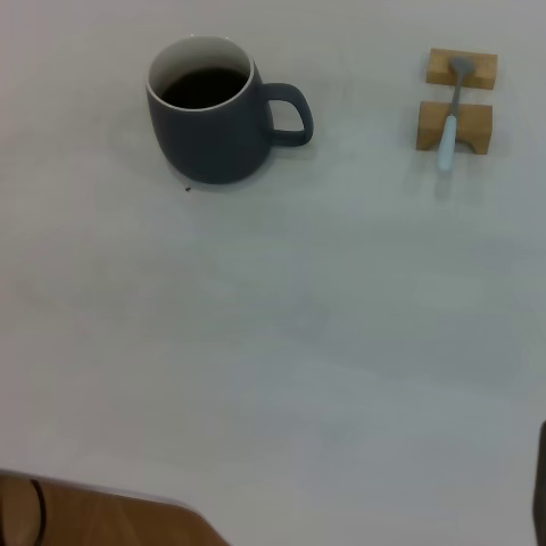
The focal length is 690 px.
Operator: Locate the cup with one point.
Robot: (215, 124)
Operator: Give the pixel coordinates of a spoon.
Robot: (452, 124)
